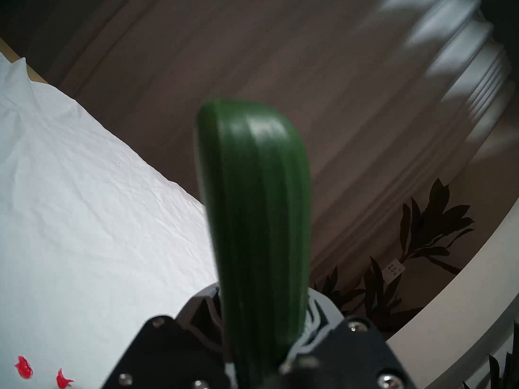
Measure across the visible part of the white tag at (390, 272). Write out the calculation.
Physical span ≈ 12.4 cm
Endpoints: (383, 279), (400, 263)
Span in pixels = √((400 − 383)² + (279 − 263)²) = 23 px
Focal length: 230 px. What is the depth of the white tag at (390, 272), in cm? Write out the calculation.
Distance = focal length × physical span ÷ span in pixels = 230 × 12.4 ÷ 23 = 124.0 cm
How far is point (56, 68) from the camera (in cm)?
68.4
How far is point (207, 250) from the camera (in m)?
0.357
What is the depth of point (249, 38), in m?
0.845
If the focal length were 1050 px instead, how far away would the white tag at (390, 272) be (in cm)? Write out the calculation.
Distance = focal length × physical span ÷ span in pixels = 1050 × 12.4 ÷ 23 = 566.1 cm
